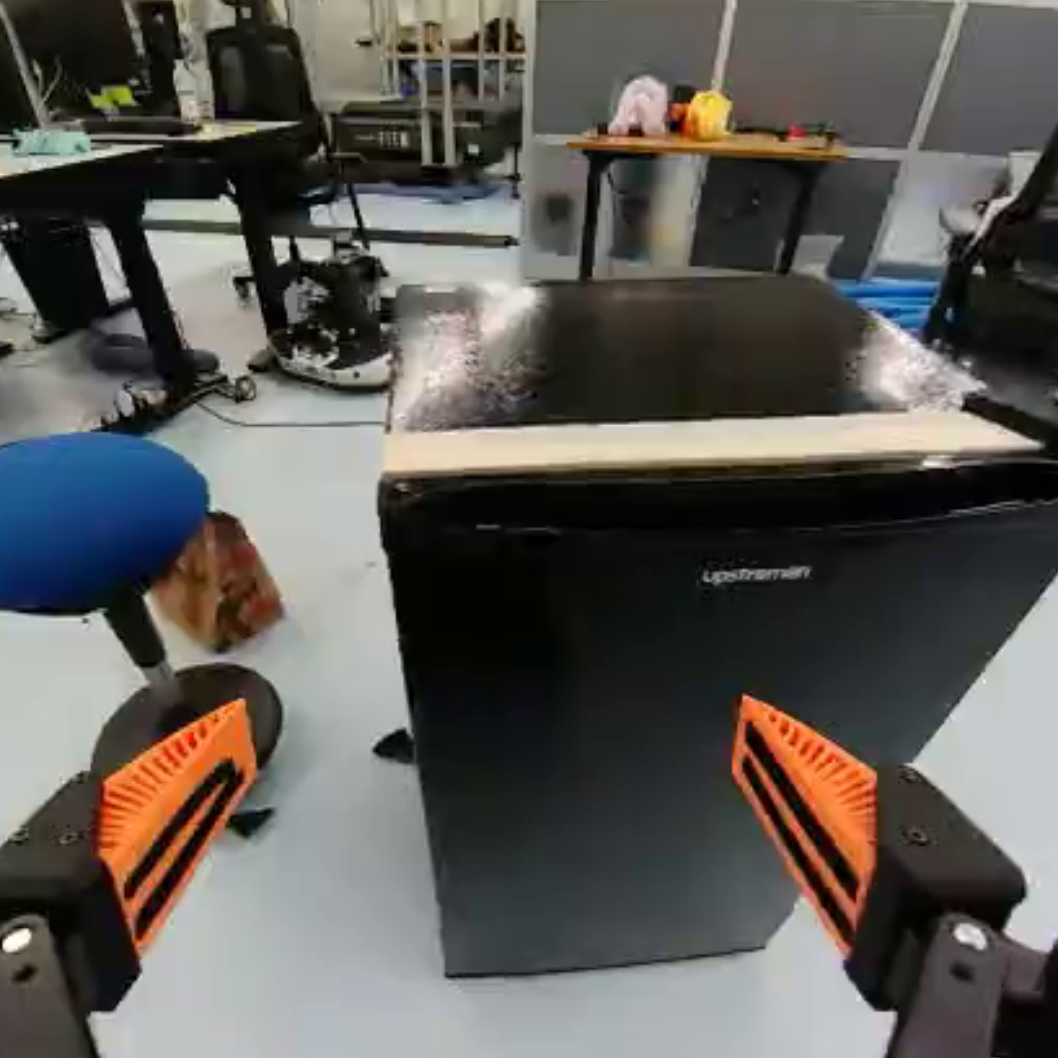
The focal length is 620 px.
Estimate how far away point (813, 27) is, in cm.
233.3
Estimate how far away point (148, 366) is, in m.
2.493
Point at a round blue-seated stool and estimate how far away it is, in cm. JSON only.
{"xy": [63, 526], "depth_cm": 65.7}
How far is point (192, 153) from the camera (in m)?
1.596
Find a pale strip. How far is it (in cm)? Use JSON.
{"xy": [723, 441], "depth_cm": 38.6}
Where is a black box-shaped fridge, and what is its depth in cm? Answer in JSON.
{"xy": [642, 689], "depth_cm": 46.2}
